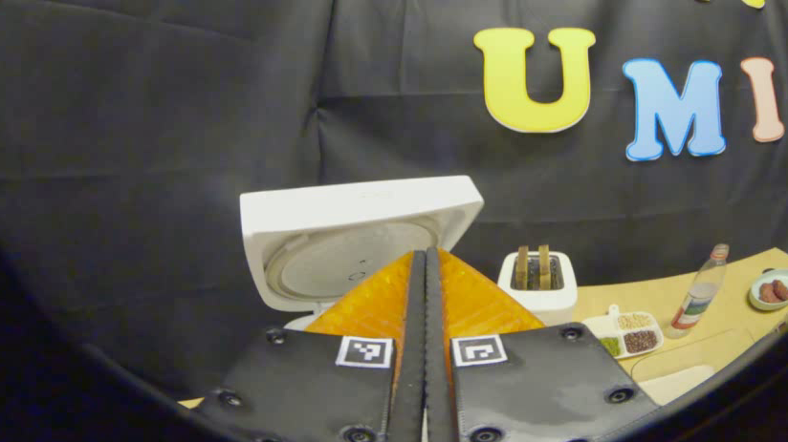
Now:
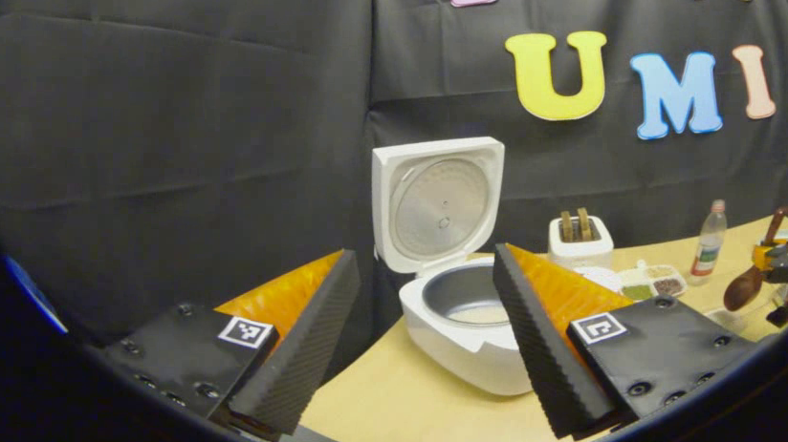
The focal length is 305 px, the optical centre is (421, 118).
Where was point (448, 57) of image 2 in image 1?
[409, 52]
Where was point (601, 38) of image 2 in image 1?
[588, 37]
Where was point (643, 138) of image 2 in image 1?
[632, 159]
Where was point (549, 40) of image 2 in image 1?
[526, 37]
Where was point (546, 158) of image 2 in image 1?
[514, 177]
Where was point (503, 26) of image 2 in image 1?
[475, 19]
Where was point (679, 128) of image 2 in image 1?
[675, 149]
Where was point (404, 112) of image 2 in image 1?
[354, 112]
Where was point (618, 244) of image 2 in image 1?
[587, 286]
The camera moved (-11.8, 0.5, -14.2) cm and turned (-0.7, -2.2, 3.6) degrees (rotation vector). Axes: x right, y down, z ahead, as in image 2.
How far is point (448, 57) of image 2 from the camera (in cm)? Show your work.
Match in image 1: (409, 52)
Lens distortion: too large to triangulate
Depth ≈ 107.5 cm
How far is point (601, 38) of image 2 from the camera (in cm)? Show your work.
Match in image 1: (588, 37)
Lens distortion: too large to triangulate
Depth ≈ 85.5 cm
